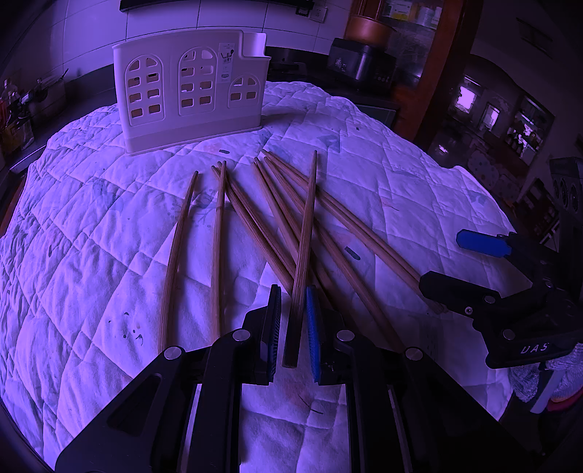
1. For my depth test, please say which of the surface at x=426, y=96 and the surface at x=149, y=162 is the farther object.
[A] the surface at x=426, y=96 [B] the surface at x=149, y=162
A
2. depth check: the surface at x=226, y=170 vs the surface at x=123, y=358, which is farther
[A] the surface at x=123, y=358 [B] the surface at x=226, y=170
B
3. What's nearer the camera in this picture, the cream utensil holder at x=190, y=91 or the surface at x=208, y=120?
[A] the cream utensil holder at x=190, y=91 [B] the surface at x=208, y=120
A
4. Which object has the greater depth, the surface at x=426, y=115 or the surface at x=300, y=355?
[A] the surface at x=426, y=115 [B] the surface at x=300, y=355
A
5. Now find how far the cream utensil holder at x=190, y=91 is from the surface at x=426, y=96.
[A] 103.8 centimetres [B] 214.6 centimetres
A
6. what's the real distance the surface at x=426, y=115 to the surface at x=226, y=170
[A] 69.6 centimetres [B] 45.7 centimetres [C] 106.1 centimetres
C
